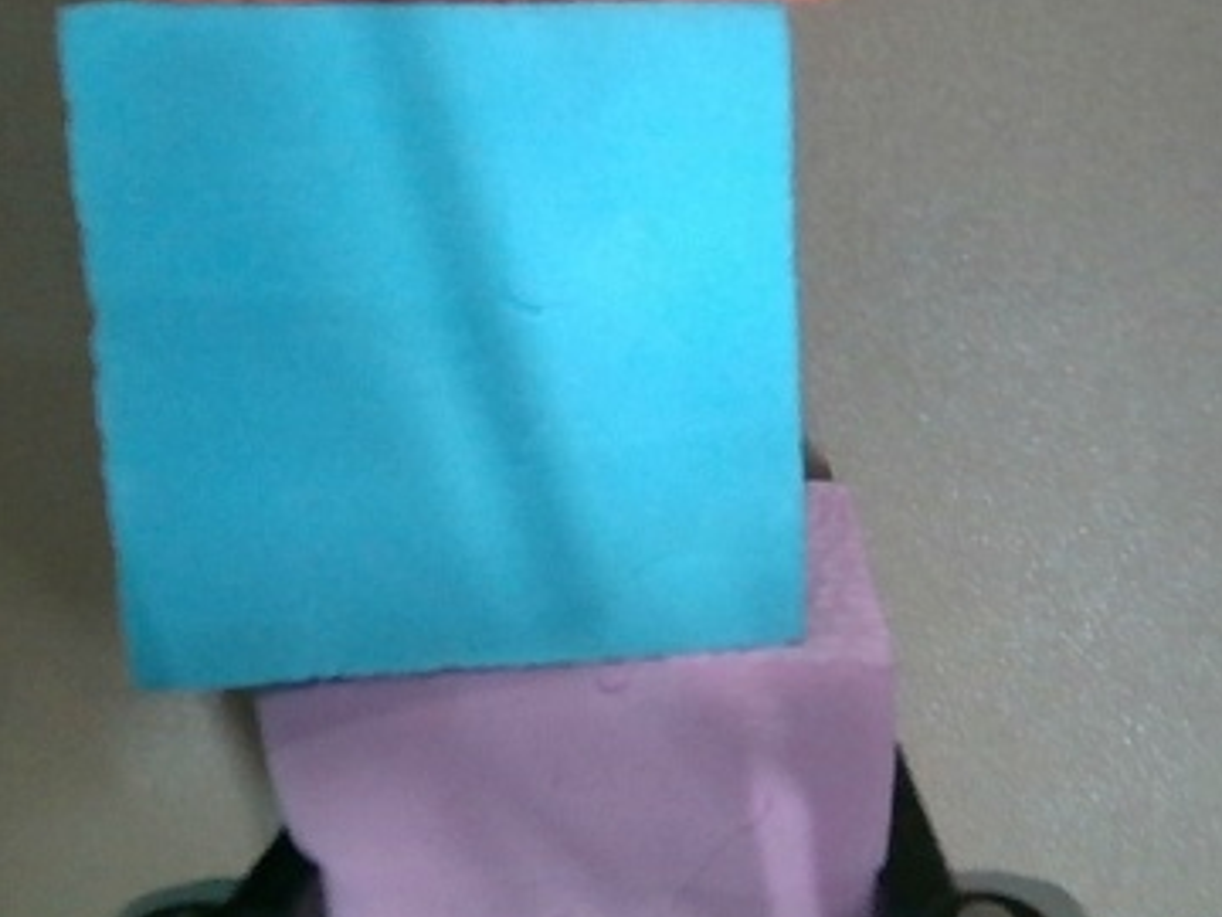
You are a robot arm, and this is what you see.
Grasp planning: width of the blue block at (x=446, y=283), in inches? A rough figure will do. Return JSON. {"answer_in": 2}
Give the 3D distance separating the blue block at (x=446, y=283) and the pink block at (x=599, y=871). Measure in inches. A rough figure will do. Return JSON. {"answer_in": 2}
